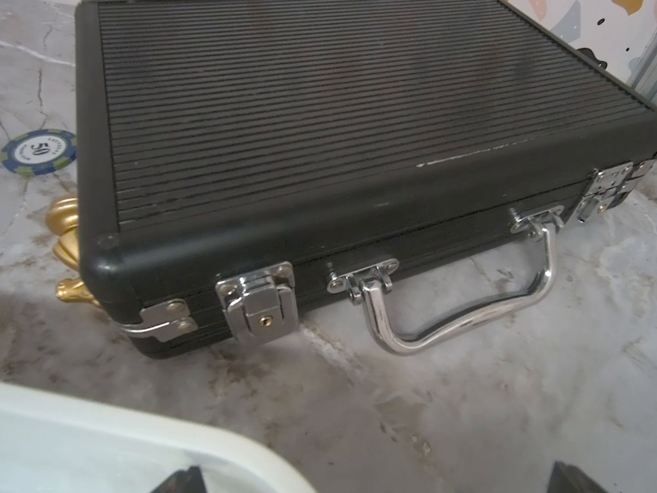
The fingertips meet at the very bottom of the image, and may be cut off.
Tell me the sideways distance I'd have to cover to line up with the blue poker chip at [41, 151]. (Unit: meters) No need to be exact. Probably 0.20 m left.
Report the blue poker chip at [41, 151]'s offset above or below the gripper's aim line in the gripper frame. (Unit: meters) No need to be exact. It's 0.05 m up in the gripper's frame.
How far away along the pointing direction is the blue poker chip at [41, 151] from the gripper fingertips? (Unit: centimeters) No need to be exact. It's 17 cm.
